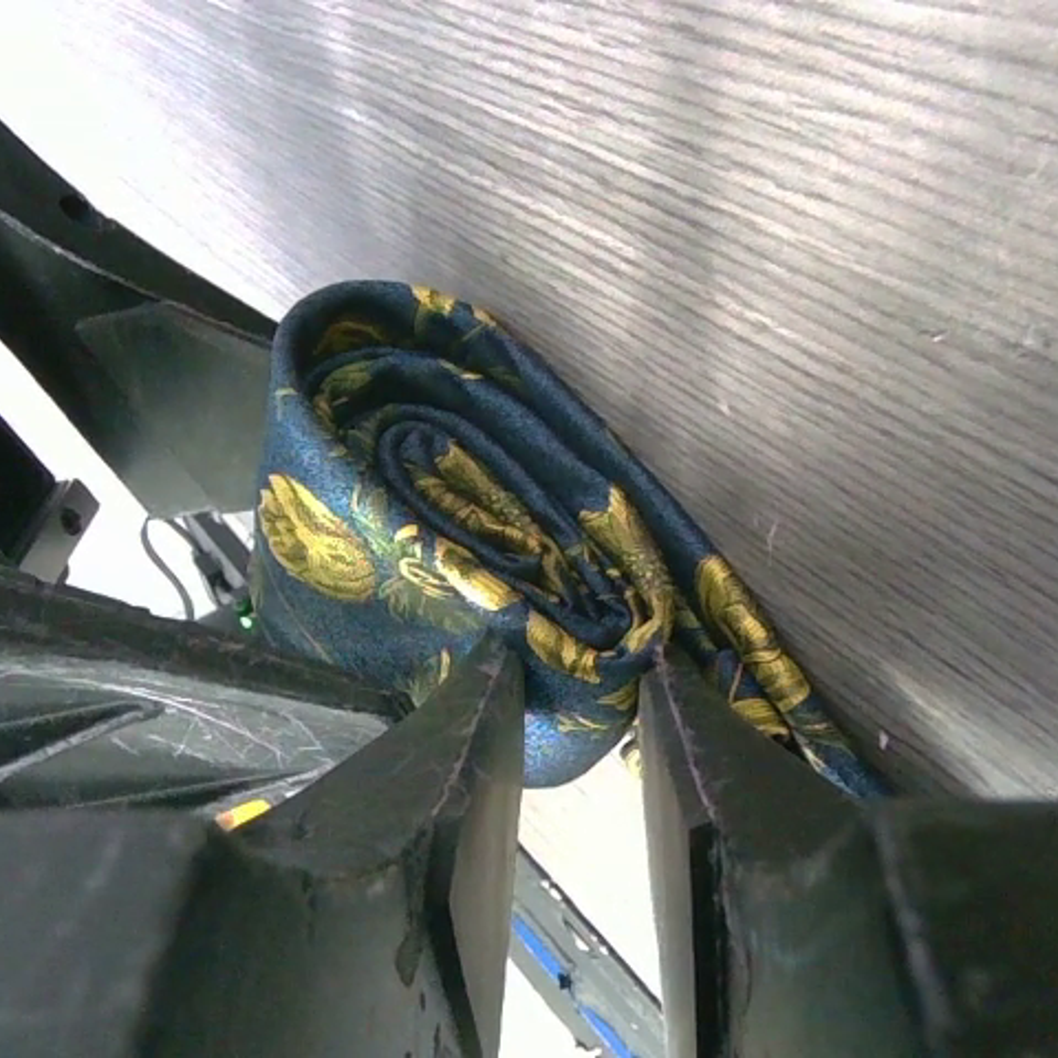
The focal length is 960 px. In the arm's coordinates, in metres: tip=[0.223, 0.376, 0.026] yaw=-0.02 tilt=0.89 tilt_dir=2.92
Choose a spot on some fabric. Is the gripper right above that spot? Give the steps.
Fabric: pixel (466, 516)
Going straight down, the gripper lands at: (668, 603)
Error right in the image ≈ -0.014 m
Error up in the image ≈ 0.024 m
Image right, in the arm's axes = (cos(yaw), sin(yaw)) = (cos(-0.02), sin(-0.02)) = (1.000, -0.020)
Image up, in the arm's axes = (-sin(yaw), cos(yaw)) = (0.020, 1.000)
Move = error right * image right + error up * image up = -0.014 * (1.000, -0.020) + 0.024 * (0.020, 1.000) = (-0.014, 0.024) m
Target = tip + move = (0.223, 0.376) + (-0.014, 0.024) = (0.209, 0.400) m
Distance to move = sqrt((-0.014)^2 + 0.024^2) = 0.028 m
Lined up (within 0.02 m)? 0.028 >= 0.02, so no
